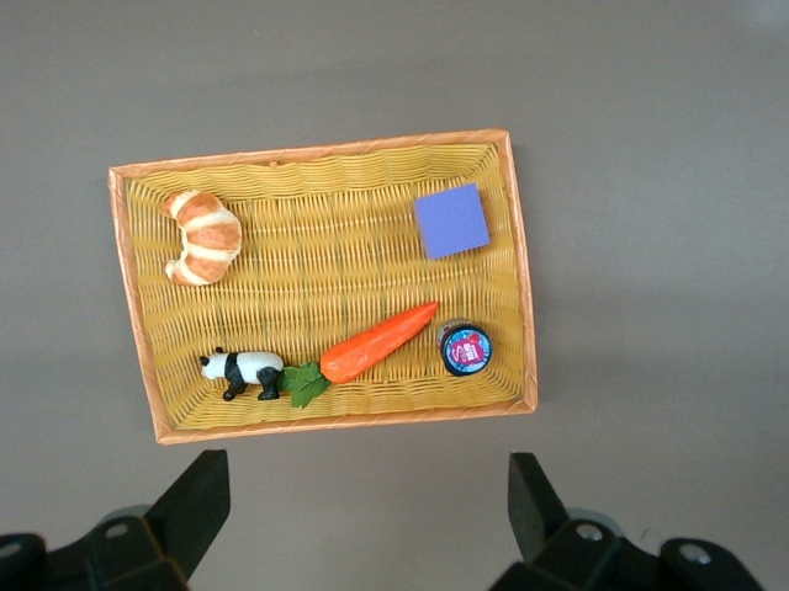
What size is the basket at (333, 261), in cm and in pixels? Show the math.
True size ≈ 39.5 cm
Edges: (129, 307), (527, 268)
Size in the image = √((527 − 129)² + (307 − 268)²) = 400 px
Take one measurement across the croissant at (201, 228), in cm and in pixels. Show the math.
True size ≈ 9.6 cm
Edges: (198, 191), (206, 284)
Size in the image = √((206 − 198)² + (284 − 191)²) = 93 px
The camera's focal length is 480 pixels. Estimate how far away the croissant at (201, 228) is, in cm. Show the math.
Distance from the camera = focal length × true size ÷ size in the image = 480 × 9.6 ÷ 93 = 49.5 cm
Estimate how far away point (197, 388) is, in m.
0.531
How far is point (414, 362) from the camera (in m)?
0.537
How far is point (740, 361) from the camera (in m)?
0.540
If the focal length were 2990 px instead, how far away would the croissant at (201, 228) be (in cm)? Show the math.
Distance from the camera = focal length × true size ÷ size in the image = 2990 × 9.6 ÷ 93 = 308.6 cm
